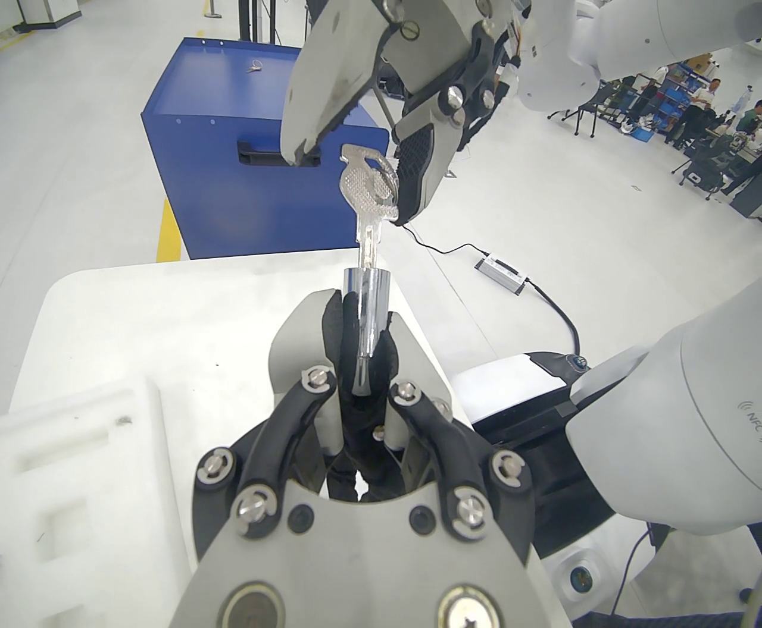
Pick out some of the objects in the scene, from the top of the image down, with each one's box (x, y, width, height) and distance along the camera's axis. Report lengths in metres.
1. blue metal cabinet: [142, 38, 247, 221], 0.434 m
2. silver power adapter: [475, 254, 52, 41], 1.646 m

